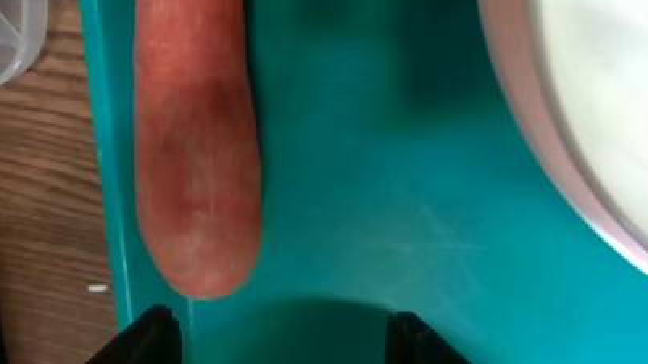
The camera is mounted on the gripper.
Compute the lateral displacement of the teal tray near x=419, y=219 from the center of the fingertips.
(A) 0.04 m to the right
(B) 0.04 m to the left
A
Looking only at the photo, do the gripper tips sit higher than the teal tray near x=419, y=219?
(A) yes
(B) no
B
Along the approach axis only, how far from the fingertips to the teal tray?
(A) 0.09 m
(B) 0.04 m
B
